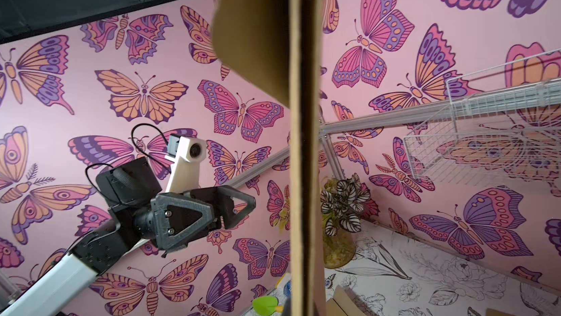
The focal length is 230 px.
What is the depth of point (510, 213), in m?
0.493
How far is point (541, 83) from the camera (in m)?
0.341
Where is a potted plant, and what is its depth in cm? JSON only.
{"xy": [345, 194], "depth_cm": 68.9}
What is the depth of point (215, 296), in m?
0.827
